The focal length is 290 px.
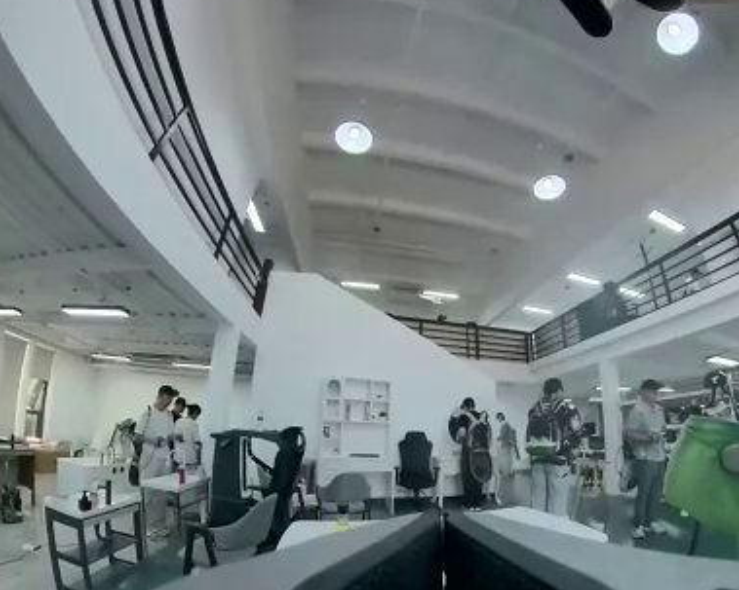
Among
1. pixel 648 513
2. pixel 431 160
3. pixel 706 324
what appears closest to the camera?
pixel 648 513

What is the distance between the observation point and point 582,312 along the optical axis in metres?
4.69

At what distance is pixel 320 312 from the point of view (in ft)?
15.24

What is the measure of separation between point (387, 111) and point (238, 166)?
239.6 centimetres

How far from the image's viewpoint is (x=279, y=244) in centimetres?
655.1

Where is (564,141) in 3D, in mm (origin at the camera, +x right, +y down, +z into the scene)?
(3059, -2791, 4189)

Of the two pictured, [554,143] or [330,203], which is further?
[330,203]

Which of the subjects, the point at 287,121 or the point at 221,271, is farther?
the point at 287,121

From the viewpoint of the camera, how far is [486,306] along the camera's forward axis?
337.27 inches

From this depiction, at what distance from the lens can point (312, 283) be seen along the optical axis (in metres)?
4.90

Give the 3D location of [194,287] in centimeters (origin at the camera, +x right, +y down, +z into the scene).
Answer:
(-163.2, -12.7, 269.9)

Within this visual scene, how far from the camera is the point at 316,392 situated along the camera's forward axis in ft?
13.15

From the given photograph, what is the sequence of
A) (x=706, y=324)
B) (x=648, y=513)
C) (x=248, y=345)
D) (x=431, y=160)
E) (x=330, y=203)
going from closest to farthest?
(x=648, y=513) → (x=706, y=324) → (x=248, y=345) → (x=431, y=160) → (x=330, y=203)

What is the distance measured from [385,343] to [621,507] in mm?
4260

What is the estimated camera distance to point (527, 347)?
6.05m

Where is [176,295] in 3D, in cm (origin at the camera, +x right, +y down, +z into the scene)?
(-234.0, -9.1, 345.6)

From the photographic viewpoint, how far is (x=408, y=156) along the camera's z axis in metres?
5.35

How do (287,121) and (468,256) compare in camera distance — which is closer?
(287,121)

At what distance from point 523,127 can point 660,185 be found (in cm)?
274.2

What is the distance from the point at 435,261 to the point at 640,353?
5429 mm

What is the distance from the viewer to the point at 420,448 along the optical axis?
12.026ft

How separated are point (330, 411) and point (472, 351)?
358.3 cm

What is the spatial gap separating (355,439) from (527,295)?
18.776ft
